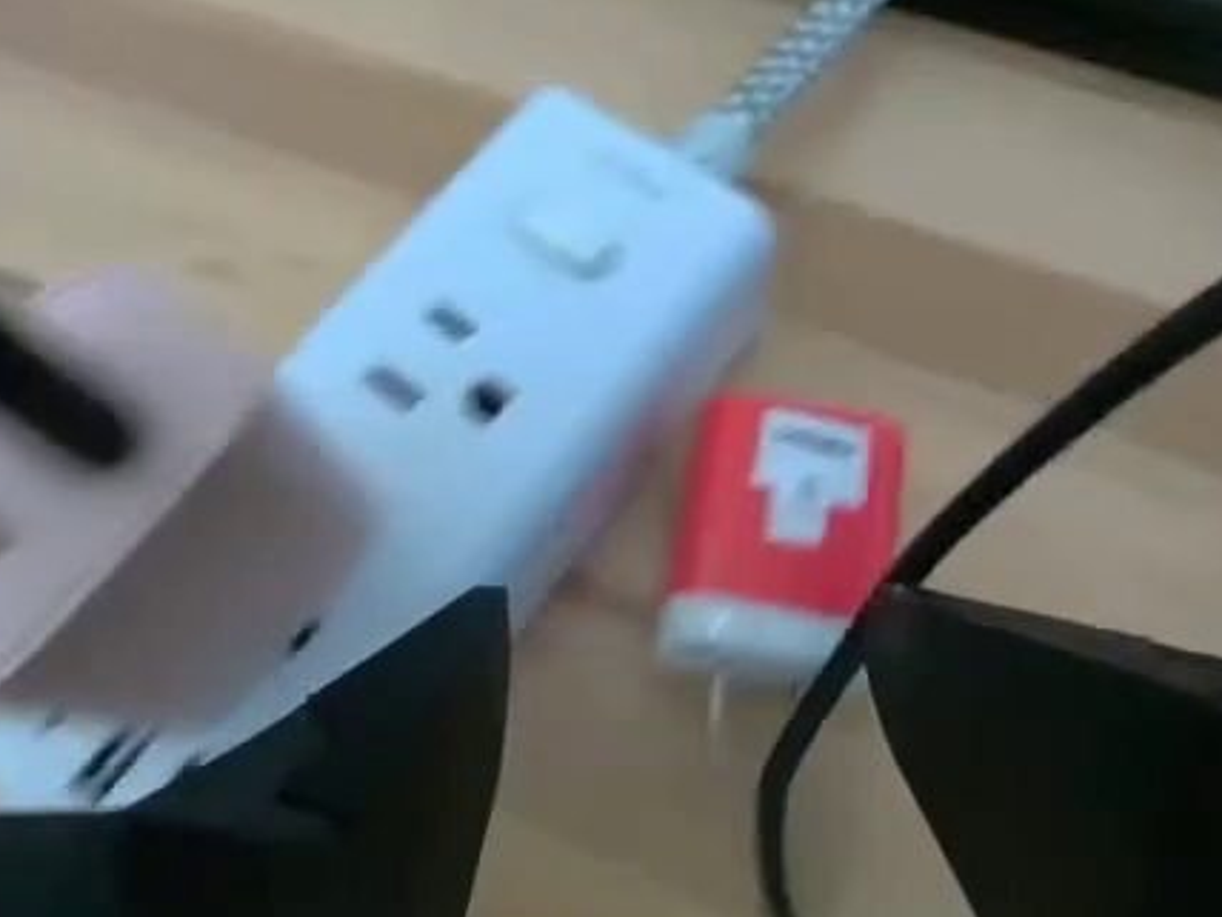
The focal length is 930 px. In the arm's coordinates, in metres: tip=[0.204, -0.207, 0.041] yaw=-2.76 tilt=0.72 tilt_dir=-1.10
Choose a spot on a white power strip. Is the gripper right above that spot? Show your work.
White power strip: at (509, 315)
Where the gripper would land: (682, 669)
Gap right in the image ≈ -0.024 m
Gap up in the image ≈ 0.046 m
Image right, in the arm's axes = (cos(yaw), sin(yaw)) = (cos(-2.76), sin(-2.76)) = (-0.928, -0.372)
Image up, in the arm's axes = (-sin(yaw), cos(yaw)) = (0.372, -0.928)
Move = gap right × image right + gap up × image up = -0.024 × (-0.928, -0.372) + 0.046 × (0.372, -0.928) = (0.039, -0.034) m
Target = tip + move = (0.204, -0.207) + (0.039, -0.034) = (0.243, -0.241) m
Distance to move = √(0.039² + (-0.034)²) = 0.052 m
Lined up (within 0.02 m)? 0.052 ≥ 0.02, so no
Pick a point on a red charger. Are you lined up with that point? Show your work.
Red charger: at (780, 527)
Where the gripper would land: (682, 669)
Gap right in the image ≈ 0.016 m
Gap up in the image ≈ 0.021 m
Image right, in the arm's axes = (cos(yaw), sin(yaw)) = (cos(-2.76), sin(-2.76)) = (-0.928, -0.372)
Image up, in the arm's axes = (-sin(yaw), cos(yaw)) = (0.372, -0.928)
Move = gap right × image right + gap up × image up = 0.016 × (-0.928, -0.372) + 0.021 × (0.372, -0.928) = (-0.007, -0.025) m
Target = tip + move = (0.204, -0.207) + (-0.007, -0.025) = (0.197, -0.232) m
Distance to move = √((-0.007)² + (-0.025)²) = 0.026 m
Lined up (within 0.02 m)? 0.026 ≥ 0.02, so no
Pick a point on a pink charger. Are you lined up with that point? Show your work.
Pink charger: at (81, 515)
Where the gripper would land: (682, 669)
Gap right in the image ≈ -0.055 m
Gap up in the image ≈ 0.004 m
Image right, in the arm's axes = (cos(yaw), sin(yaw)) = (cos(-2.76), sin(-2.76)) = (-0.928, -0.372)
Image up, in the arm's axes = (-sin(yaw), cos(yaw)) = (0.372, -0.928)
Move = gap right × image right + gap up × image up = -0.055 × (-0.928, -0.372) + 0.004 × (0.372, -0.928) = (0.053, 0.017) m
Target = tip + move = (0.204, -0.207) + (0.053, 0.017) = (0.257, -0.190) m
Distance to move = √(0.053² + 0.017²) = 0.056 m
Lined up (within 0.02 m)? 0.056 ≥ 0.02, so no
